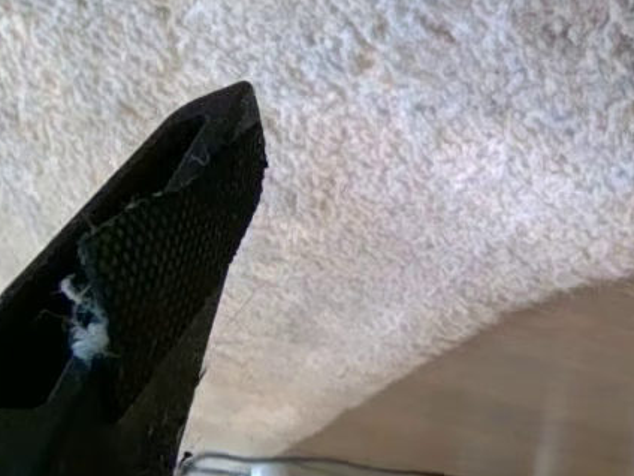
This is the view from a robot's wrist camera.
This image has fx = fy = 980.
Prompt: Camera distance of the point at [109, 291] (millimeters)?
Response: 90 millimeters.

Prompt: Camera distance of the point at [160, 238] (millimeters)?
Response: 97 millimeters.

Prompt: Camera distance of the point at [60, 26] (millimeters)?
Response: 241 millimeters.

Prompt: Camera distance of the point at [59, 101] (millimeters)?
Response: 281 millimeters.

Prompt: Camera distance of the point at [398, 397] (millimeters)?
Response: 577 millimeters.

